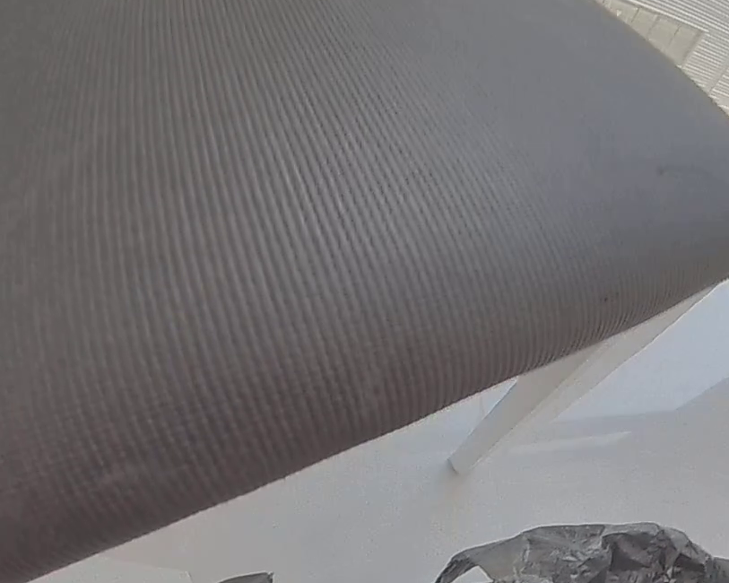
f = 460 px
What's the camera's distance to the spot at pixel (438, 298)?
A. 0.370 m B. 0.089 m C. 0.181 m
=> B
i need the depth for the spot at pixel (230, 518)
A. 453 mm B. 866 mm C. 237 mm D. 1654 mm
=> A
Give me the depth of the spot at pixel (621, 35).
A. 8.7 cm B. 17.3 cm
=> B
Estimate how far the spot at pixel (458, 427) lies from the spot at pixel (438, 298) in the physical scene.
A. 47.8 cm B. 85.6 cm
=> A
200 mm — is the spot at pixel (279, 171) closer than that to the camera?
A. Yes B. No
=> A
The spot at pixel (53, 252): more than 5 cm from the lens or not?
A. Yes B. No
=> A
